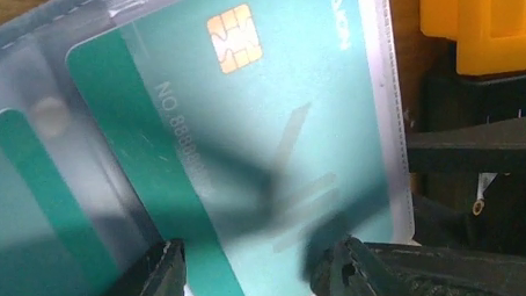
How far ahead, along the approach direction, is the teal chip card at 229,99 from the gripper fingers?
0.7 cm

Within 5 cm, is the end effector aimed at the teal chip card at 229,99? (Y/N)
Y

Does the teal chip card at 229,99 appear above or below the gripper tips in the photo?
above

